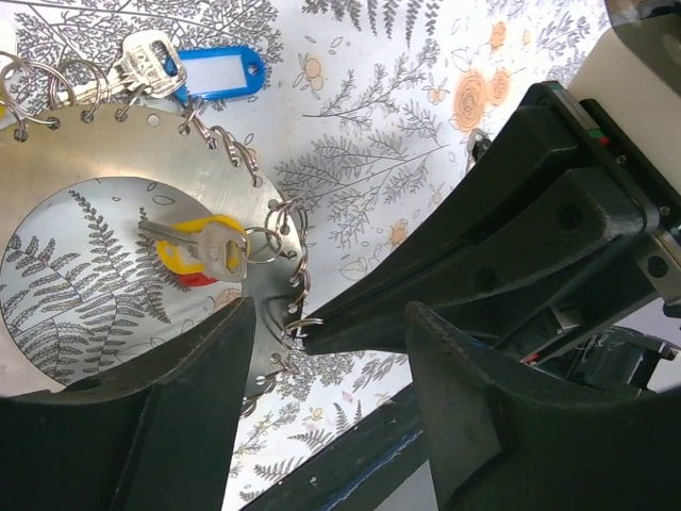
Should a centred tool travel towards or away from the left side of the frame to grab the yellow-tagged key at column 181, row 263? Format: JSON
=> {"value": "towards"}
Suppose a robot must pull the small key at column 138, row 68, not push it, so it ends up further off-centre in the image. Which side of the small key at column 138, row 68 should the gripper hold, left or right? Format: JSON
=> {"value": "left"}
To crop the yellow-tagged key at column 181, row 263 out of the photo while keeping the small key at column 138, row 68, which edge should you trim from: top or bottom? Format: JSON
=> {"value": "bottom"}
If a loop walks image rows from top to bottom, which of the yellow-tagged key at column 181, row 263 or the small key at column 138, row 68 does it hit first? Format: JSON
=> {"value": "the small key"}
